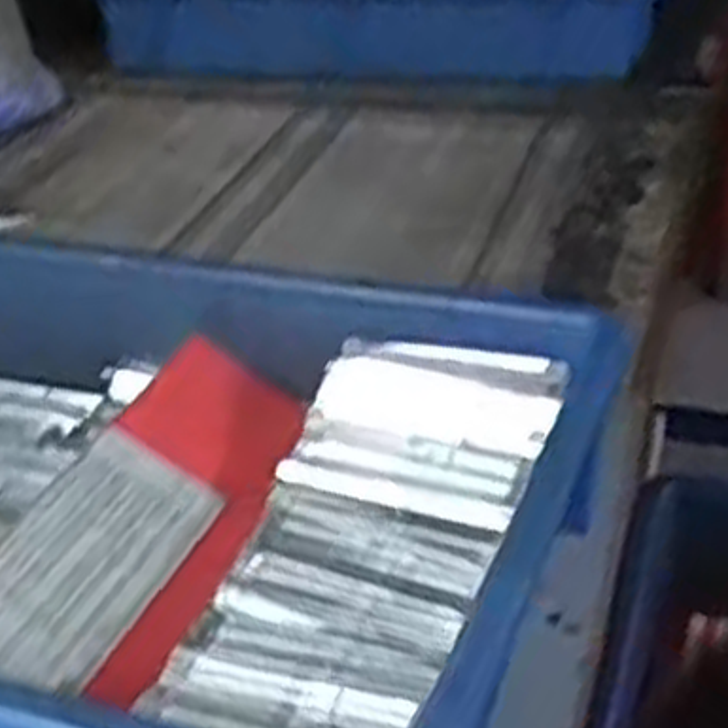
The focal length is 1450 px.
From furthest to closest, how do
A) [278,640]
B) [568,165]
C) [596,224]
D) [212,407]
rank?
1. [568,165]
2. [596,224]
3. [212,407]
4. [278,640]

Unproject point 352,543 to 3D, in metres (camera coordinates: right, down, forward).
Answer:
(-0.004, 0.063, 0.510)

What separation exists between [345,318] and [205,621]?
164mm

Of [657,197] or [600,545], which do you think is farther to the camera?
[657,197]

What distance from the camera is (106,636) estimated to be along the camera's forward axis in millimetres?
473

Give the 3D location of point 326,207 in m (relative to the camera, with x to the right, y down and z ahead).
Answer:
(-0.025, -0.102, 0.954)

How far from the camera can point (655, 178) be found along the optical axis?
3.090 feet

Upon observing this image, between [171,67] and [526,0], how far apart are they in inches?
11.26

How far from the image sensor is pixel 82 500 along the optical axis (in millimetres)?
512

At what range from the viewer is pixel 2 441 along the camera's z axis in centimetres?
61.4

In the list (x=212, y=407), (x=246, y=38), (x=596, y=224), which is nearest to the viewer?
(x=212, y=407)

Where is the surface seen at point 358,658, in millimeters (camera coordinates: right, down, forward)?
(-2, 94, 459)

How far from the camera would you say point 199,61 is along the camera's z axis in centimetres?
117.2

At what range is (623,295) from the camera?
787mm

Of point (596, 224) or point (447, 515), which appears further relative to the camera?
point (596, 224)

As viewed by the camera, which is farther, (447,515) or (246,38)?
(246,38)

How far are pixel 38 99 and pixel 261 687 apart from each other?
0.718 meters

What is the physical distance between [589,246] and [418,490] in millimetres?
354

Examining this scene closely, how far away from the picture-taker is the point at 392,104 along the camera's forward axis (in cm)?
108.3

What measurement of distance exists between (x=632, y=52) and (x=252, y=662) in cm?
84.7

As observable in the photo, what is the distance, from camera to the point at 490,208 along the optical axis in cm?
91.8

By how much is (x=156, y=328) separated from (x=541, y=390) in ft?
0.583

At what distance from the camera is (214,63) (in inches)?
46.18
